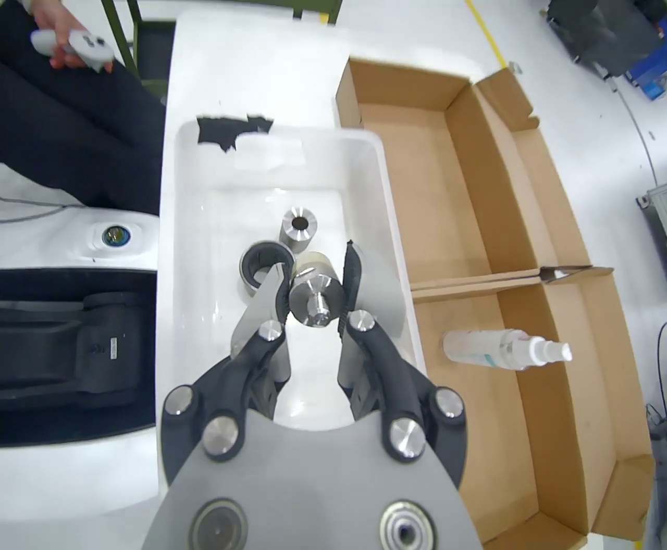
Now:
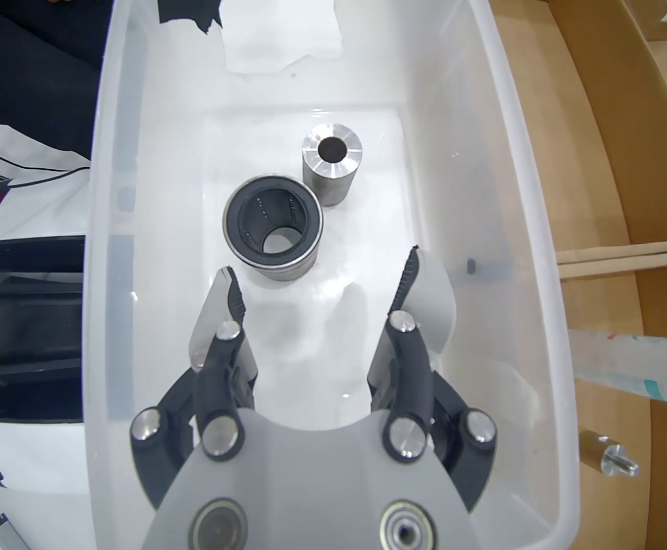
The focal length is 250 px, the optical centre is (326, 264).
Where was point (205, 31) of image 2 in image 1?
[225, 151]
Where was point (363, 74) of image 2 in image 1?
[318, 173]
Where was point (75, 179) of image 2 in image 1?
[62, 217]
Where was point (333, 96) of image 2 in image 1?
[299, 183]
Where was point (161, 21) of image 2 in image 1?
[198, 142]
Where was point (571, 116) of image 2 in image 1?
[452, 193]
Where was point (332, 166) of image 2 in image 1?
[299, 232]
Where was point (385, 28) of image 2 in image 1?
[330, 155]
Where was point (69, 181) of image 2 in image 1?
[56, 218]
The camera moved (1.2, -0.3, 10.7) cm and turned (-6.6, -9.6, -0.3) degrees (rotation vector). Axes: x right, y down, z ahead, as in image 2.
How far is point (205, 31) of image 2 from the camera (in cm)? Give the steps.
Same point in image 1: (225, 151)
Lens distortion: too large to triangulate
Depth by eye ≈ 14.0 cm
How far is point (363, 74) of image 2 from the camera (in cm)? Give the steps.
Same point in image 1: (318, 173)
Lens distortion: too large to triangulate
Depth by eye ≈ 18.2 cm
